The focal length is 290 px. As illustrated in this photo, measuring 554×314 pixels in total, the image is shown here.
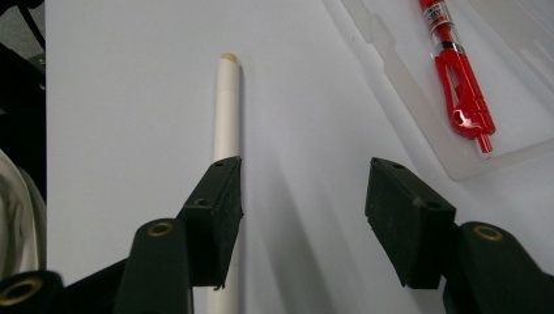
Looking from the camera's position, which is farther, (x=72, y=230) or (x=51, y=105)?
(x=51, y=105)

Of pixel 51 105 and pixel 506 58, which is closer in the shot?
pixel 506 58

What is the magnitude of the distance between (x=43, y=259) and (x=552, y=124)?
1.119 ft

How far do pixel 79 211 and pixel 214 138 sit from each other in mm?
82

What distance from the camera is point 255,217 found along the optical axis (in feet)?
0.436

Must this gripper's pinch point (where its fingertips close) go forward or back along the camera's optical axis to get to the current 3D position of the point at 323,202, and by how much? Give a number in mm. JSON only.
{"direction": "forward", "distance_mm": 19}

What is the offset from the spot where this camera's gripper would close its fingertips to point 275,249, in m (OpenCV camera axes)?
(-0.010, 0.034, 0.013)

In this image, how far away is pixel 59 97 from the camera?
18.6cm

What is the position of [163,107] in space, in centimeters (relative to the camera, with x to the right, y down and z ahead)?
(-6.7, -2.9, 16.9)

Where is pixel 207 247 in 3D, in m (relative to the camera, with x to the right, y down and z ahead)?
(-0.017, 0.023, 0.070)

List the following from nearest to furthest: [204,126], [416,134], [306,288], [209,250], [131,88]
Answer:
[209,250] → [306,288] → [416,134] → [204,126] → [131,88]

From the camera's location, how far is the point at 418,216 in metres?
0.069

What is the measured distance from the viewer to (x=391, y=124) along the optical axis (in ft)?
0.468

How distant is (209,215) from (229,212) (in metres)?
0.015

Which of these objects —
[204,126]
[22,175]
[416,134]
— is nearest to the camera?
[416,134]

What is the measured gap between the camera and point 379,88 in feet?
0.500

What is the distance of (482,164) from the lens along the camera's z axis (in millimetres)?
128

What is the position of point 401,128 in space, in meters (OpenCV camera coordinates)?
(0.062, -0.014, 0.141)

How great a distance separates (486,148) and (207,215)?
0.125m

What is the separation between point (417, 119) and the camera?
141mm

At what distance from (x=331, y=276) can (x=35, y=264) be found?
23.5cm

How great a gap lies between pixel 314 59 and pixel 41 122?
0.310 meters

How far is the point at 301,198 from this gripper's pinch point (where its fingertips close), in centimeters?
2.5

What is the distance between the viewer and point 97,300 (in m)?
0.061

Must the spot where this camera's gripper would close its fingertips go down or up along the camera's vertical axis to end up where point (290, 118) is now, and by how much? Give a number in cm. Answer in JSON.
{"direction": "up", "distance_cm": 2.7}

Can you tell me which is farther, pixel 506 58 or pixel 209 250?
pixel 506 58

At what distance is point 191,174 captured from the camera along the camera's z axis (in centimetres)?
14.8
